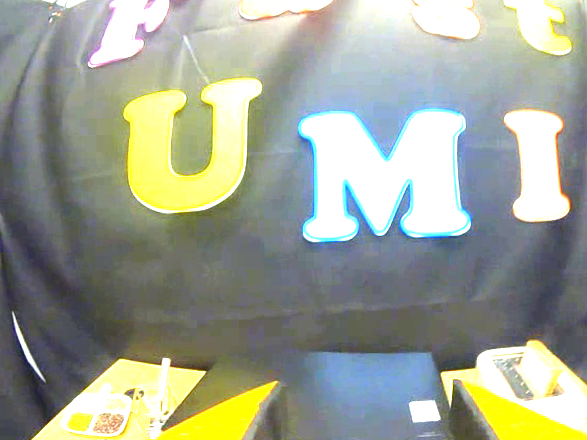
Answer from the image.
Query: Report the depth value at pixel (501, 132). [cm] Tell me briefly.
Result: Depth: 61.1 cm.
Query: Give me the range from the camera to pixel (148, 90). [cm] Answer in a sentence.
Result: It's 70.4 cm away.
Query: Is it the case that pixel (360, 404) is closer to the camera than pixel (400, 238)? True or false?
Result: true
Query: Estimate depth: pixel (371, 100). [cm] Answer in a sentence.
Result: The camera is 64.1 cm from pixel (371, 100).
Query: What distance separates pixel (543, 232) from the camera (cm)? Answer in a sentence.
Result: It's 60.6 cm away.
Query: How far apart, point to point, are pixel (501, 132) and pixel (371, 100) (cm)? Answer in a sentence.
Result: It's about 29.6 cm.
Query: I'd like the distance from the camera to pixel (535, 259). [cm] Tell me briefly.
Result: Roughly 61.3 cm.
